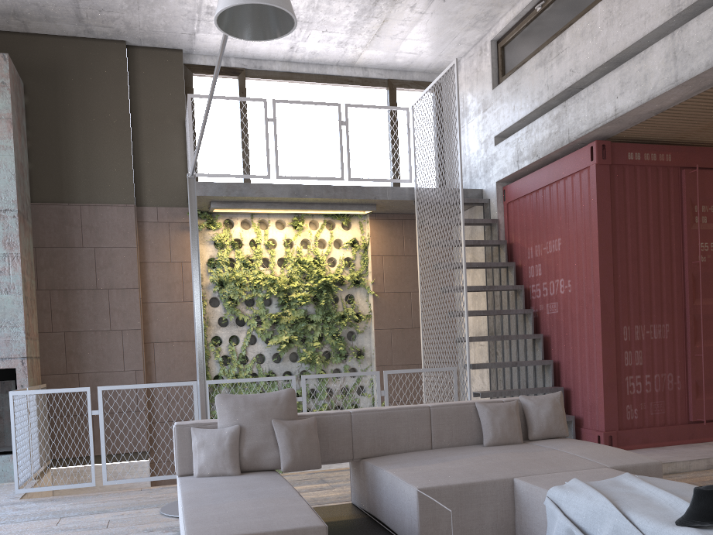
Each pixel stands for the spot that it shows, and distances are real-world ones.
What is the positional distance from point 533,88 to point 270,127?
11.4 ft

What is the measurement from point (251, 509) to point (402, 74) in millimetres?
7829

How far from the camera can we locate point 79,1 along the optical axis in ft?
25.9

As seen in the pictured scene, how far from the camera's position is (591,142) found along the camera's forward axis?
718cm

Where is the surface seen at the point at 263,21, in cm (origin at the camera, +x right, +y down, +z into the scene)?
(-50, -131, 391)

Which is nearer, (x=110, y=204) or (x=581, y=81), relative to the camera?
(x=581, y=81)

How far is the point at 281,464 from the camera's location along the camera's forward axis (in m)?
4.35

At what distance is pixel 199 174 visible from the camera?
806 cm

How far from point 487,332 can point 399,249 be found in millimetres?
1684

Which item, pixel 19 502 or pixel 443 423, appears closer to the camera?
pixel 443 423

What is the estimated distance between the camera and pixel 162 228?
8.72 m

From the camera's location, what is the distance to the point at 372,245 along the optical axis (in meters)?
9.40

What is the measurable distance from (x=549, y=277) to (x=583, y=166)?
1.28 meters

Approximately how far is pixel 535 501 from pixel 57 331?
6398 millimetres

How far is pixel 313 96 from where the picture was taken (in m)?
9.66

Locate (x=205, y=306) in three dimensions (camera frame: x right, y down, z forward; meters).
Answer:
(-1.96, 0.52, 8.87)

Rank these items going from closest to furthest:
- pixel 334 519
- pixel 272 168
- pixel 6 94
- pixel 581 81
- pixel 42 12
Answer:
1. pixel 334 519
2. pixel 581 81
3. pixel 6 94
4. pixel 42 12
5. pixel 272 168

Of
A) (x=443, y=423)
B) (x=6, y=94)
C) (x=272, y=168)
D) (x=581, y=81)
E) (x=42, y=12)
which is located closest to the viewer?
(x=443, y=423)

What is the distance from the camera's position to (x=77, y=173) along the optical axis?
8432mm

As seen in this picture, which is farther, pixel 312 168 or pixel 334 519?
pixel 312 168

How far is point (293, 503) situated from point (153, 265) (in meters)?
5.75

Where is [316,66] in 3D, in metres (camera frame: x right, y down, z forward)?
(-0.54, -2.67, 9.69)

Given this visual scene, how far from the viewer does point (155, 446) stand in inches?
328
